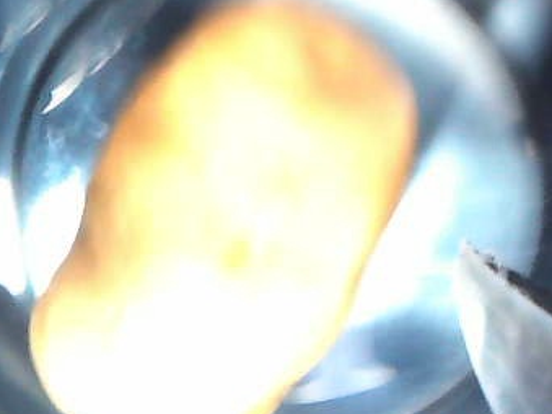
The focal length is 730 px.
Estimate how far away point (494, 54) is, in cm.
18.5
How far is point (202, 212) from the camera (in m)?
0.118
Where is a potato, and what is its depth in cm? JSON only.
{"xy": [246, 184], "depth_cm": 11.8}
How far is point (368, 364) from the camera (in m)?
0.193
